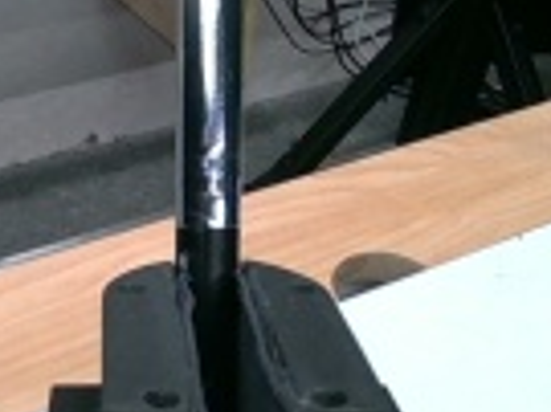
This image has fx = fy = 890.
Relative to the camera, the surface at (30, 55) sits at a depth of 1763 mm.
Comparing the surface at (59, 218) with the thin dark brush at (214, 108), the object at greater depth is the surface at (59, 218).
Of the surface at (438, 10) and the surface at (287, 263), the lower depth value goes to the surface at (287, 263).
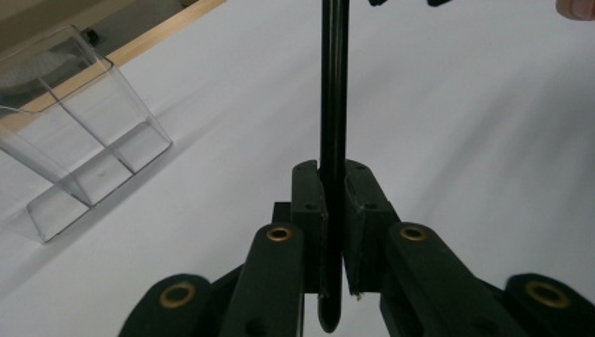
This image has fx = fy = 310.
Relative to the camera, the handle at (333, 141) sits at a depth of 80 mm.
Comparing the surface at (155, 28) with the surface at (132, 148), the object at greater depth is the surface at (155, 28).
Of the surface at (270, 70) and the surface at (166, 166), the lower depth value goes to the surface at (166, 166).
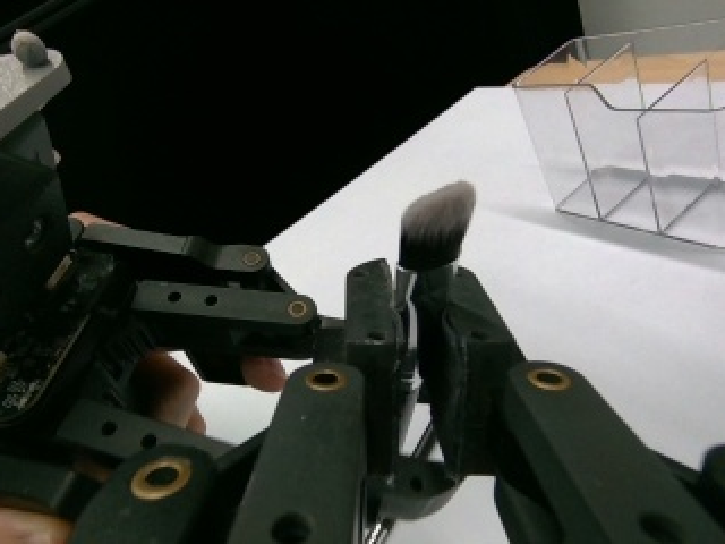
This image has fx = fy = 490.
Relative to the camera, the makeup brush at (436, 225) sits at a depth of 88 mm.
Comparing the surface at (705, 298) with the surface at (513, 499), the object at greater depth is the surface at (705, 298).
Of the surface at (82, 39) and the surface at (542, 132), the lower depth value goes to the surface at (542, 132).
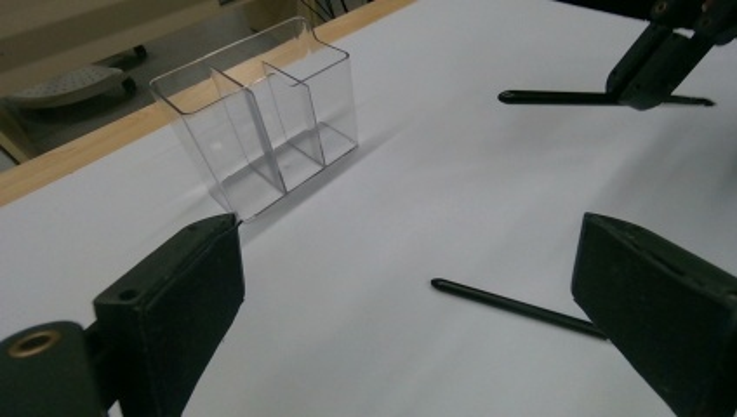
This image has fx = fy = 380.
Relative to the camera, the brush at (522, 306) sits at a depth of 222 mm.
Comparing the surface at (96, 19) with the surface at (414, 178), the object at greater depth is the surface at (96, 19).
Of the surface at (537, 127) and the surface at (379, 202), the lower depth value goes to the surface at (379, 202).
